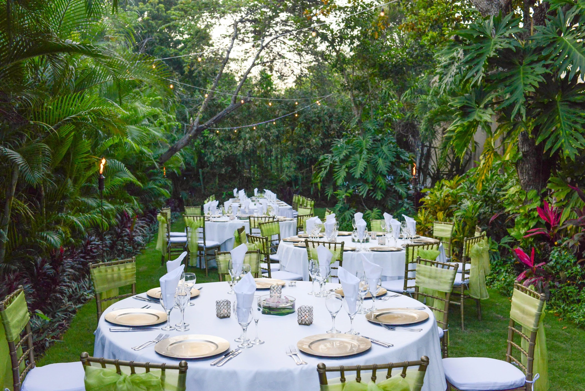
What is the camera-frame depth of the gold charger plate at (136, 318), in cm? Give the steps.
Opposite edges: (104, 317), (167, 317)
True size parallel to the image plane ~ 36.4 cm
Size in pixels = 167 - 104 = 63 px
Focal length ~ 490 px
Depth = focal length * true size / size in pixels = 490 * 36.4 / 63 = 283.1 cm
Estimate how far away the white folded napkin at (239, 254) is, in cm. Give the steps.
Opposite edges: (242, 243), (241, 263)
True size parallel to the image plane ~ 14.5 cm
Size in pixels = sqrt((242 - 241)**2 + (263 - 243)**2) = 20 px
Depth = focal length * true size / size in pixels = 490 * 14.5 / 20 = 355.2 cm
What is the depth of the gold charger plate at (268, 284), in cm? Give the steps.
Opposite edges: (255, 283), (285, 282)
True size parallel to the image plane ~ 22.3 cm
Size in pixels = sqrt((285 - 255)**2 + (283 - 282)**2) = 30 px
Depth = focal length * true size / size in pixels = 490 * 22.3 / 30 = 364.2 cm
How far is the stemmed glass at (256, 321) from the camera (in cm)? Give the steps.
Opposite edges: (258, 295), (257, 344)
True size parallel to the image plane ~ 27.4 cm
Size in pixels = sqrt((258 - 257)**2 + (344 - 295)**2) = 49 px
Depth = focal length * true size / size in pixels = 490 * 27.4 / 49 = 274.0 cm
